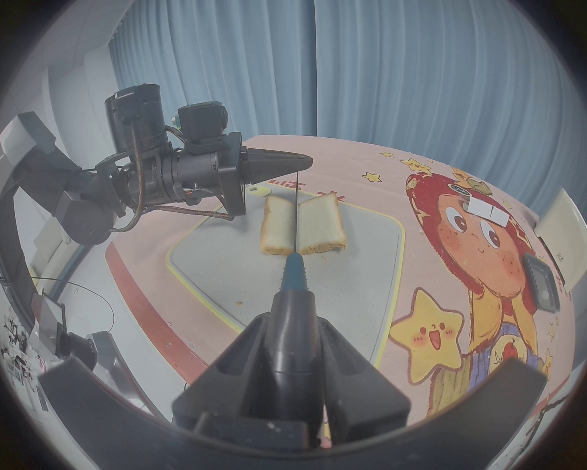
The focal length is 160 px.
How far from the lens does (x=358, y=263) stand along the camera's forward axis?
152 millimetres

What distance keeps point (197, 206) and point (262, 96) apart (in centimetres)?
102.0

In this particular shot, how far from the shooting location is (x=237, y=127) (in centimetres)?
106.6

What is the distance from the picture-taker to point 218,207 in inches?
9.27

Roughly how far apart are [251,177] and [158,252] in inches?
6.91

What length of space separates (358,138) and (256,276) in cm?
96.3

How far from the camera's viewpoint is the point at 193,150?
116 millimetres

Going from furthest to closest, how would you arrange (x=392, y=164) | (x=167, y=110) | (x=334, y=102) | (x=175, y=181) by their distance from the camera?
(x=167, y=110) → (x=334, y=102) → (x=392, y=164) → (x=175, y=181)

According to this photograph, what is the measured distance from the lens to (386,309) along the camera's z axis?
0.390 feet

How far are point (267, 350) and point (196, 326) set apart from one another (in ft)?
0.347

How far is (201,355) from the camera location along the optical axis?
0.105 m

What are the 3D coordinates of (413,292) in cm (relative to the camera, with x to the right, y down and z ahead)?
(11.7, 5.6, 12.7)

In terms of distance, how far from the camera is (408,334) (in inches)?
4.06

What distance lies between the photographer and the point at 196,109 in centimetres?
9.5

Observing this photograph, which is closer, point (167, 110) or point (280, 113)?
point (280, 113)

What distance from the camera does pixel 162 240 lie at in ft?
0.661

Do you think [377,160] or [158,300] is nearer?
[158,300]

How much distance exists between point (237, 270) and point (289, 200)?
0.407ft

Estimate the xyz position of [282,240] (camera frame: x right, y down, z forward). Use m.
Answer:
(-0.011, 0.006, 0.163)

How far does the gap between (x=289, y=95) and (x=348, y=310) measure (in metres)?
1.084

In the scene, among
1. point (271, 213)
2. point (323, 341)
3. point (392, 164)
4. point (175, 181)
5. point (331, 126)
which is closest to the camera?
point (323, 341)

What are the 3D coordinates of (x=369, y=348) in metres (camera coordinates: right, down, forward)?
(0.059, 0.088, 0.100)

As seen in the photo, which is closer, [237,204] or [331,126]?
[237,204]
